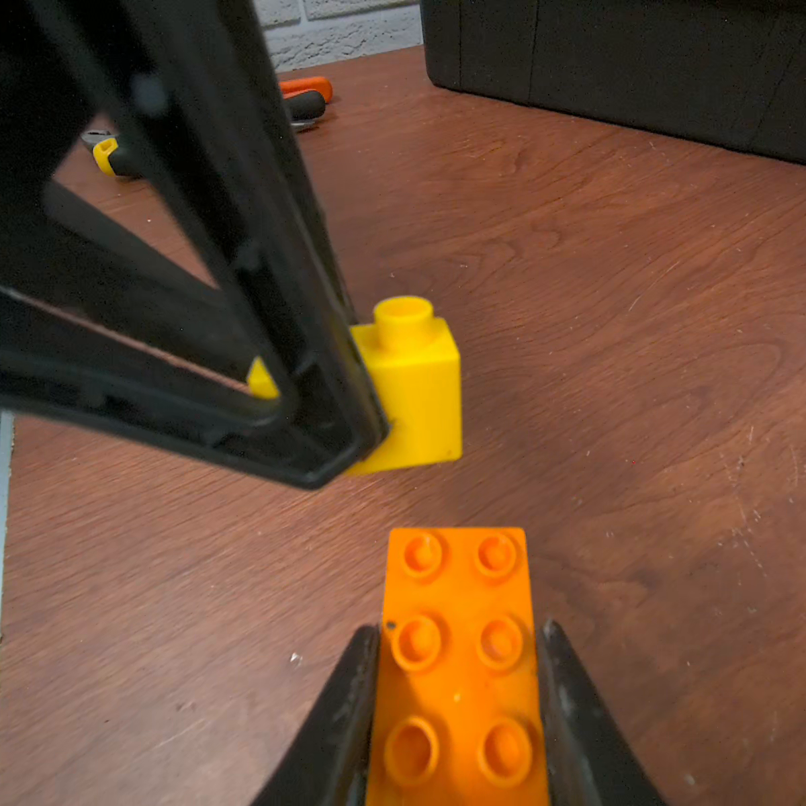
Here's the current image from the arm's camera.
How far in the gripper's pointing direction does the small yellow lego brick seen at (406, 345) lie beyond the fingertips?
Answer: About 0.5 cm, forward only.
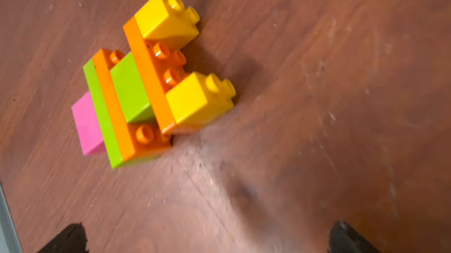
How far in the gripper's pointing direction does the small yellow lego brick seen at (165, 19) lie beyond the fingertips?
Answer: About 7.1 cm, forward only.
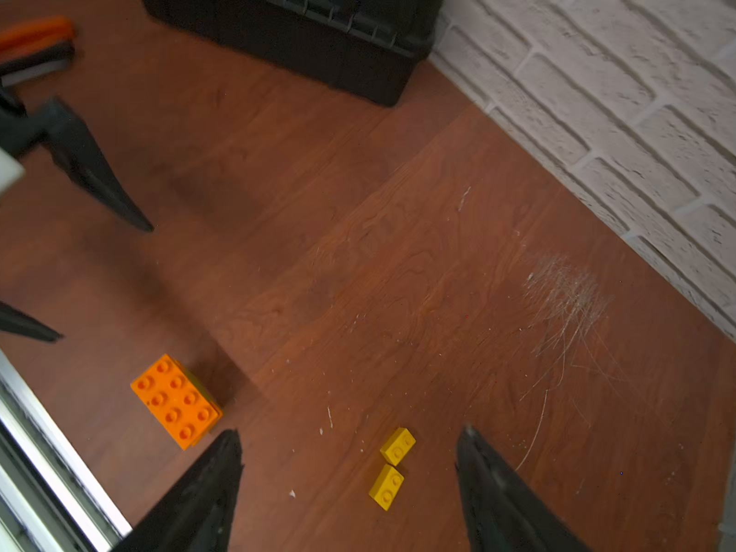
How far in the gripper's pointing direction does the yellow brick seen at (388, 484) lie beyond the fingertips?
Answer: About 12.1 cm, forward only.
